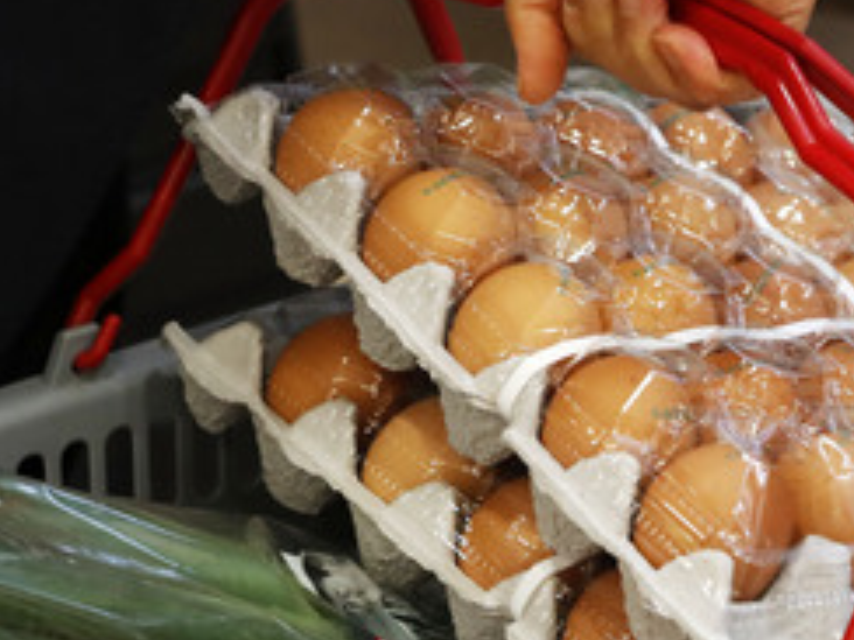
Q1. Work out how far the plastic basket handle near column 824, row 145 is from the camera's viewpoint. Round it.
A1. 104 centimetres

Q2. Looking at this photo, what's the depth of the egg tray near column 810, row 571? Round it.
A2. 104 centimetres

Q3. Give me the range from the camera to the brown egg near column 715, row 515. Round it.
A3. 104 centimetres

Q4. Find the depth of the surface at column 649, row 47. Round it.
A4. 110 centimetres

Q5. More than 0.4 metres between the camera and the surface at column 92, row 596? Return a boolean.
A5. true

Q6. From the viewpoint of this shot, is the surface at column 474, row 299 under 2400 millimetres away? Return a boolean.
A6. true

